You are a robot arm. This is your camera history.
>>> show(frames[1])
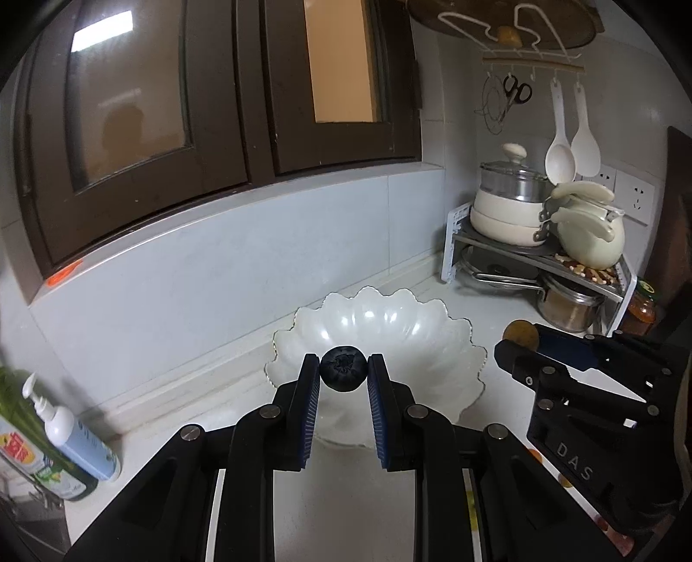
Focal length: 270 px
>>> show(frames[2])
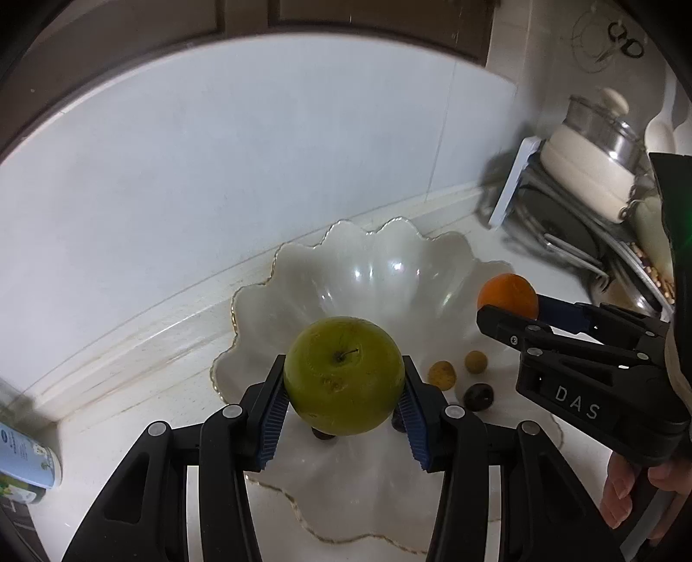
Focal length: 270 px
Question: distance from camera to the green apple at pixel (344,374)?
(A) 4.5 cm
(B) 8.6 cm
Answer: B

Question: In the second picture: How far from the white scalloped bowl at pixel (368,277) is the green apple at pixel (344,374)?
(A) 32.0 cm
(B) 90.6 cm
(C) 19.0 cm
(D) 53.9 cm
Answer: C

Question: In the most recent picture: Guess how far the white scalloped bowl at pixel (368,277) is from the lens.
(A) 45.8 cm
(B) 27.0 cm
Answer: B

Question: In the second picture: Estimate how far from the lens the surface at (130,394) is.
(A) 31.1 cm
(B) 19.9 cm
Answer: B

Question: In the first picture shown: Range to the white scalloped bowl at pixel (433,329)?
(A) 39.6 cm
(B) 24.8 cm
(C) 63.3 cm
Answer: A

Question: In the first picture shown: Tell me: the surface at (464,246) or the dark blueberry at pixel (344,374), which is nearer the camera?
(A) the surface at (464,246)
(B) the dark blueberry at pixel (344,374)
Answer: B

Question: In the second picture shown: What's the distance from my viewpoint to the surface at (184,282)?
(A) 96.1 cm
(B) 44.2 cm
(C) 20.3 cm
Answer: C

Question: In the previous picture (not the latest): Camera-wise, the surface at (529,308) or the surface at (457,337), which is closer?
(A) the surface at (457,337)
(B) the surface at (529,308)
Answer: A

